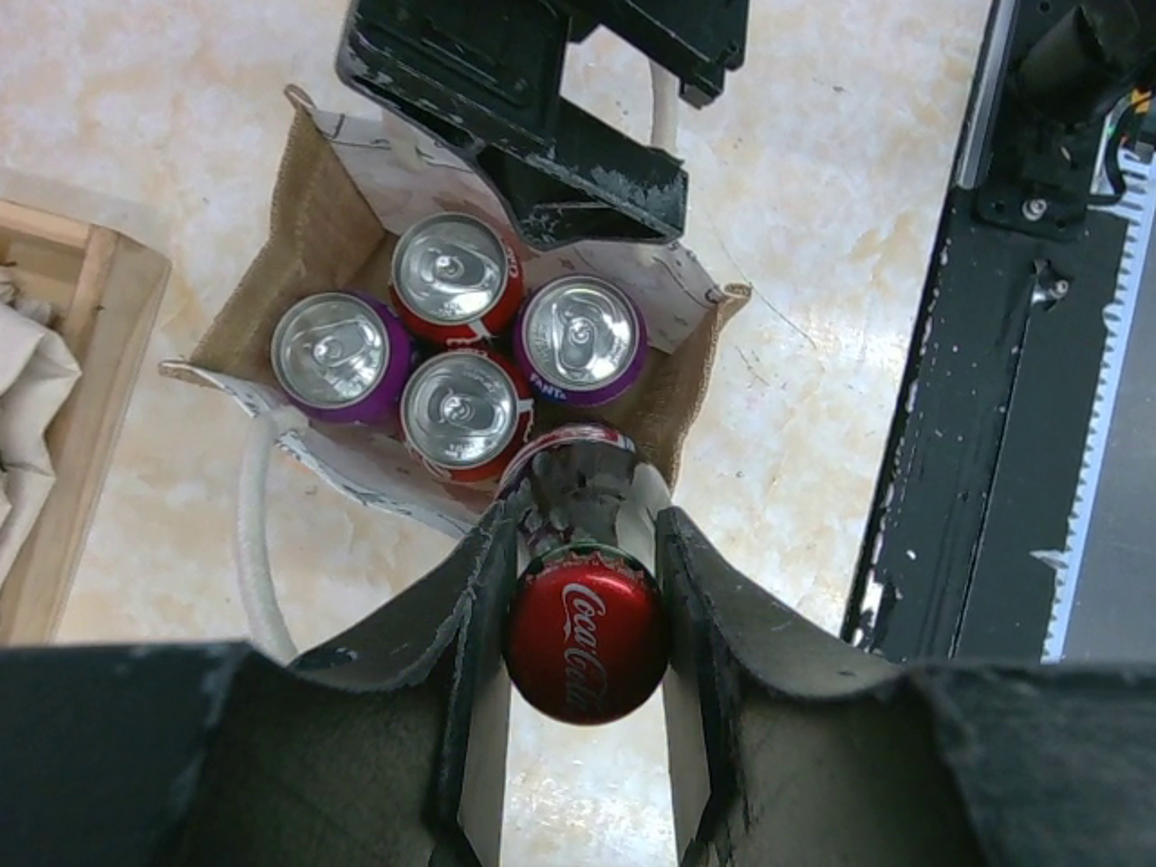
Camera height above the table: 43.7 cm
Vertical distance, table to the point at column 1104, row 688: 40.3 cm
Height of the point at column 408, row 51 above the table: 29.4 cm
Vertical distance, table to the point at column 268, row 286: 13.4 cm
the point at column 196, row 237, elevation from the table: 0.0 cm
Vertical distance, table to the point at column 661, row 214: 24.4 cm
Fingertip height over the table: 28.7 cm
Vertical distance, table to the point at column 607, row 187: 25.6 cm
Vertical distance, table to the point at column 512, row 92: 27.9 cm
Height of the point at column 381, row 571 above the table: 0.0 cm
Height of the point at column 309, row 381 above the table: 11.3 cm
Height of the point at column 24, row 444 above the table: 7.9 cm
